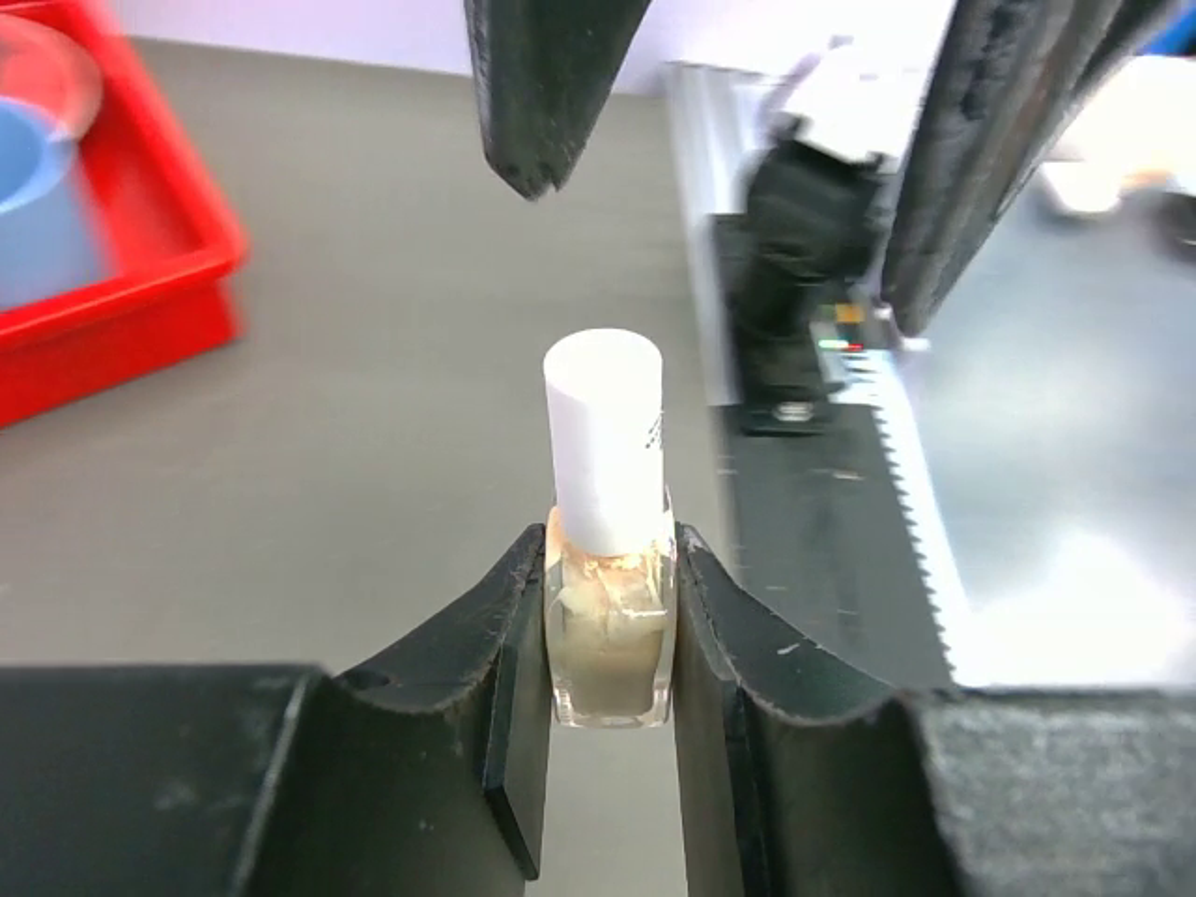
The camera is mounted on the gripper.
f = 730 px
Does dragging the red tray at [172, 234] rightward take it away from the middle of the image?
No
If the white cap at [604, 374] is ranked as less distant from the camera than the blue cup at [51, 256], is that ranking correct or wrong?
Correct
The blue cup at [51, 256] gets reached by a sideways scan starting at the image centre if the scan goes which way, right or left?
Left
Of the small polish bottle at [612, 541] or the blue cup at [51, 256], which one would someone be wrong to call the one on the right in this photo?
The blue cup
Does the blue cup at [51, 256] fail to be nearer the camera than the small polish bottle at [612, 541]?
Yes
